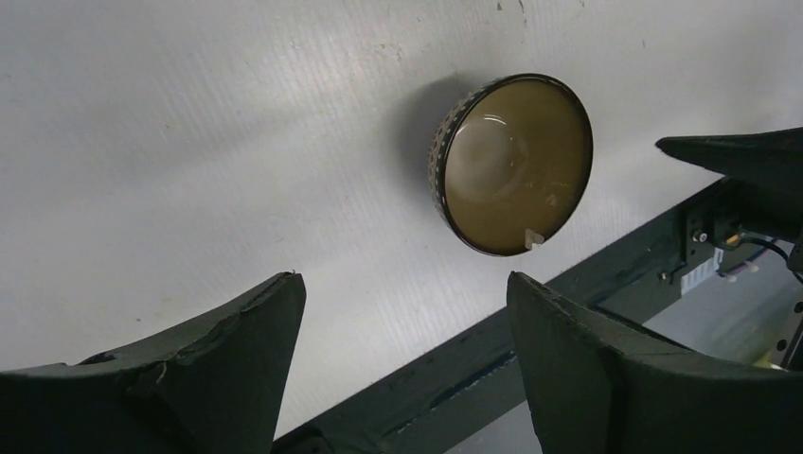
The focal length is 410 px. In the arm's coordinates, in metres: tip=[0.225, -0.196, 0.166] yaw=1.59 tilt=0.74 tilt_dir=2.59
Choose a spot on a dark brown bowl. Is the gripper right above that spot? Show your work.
Dark brown bowl: at (515, 163)
Where the gripper would land: (317, 197)
Error right in the image ≈ 0.144 m
Error up in the image ≈ 0.017 m
Image right, in the arm's axes = (cos(yaw), sin(yaw)) = (cos(1.59), sin(1.59)) = (-0.019, 1.000)
Image up, in the arm's axes = (-sin(yaw), cos(yaw)) = (-1.000, -0.019)
Move = error right × image right + error up × image up = 0.144 × (-0.019, 1.000) + 0.017 × (-1.000, -0.019) = (-0.020, 0.144) m
New position = tip + move = (0.225, -0.196) + (-0.020, 0.144) = (0.205, -0.052) m
Distance to move = √((-0.020)² + 0.144²) = 0.145 m
Lined up (within 0.02 m)? 0.145 ≥ 0.02, so no
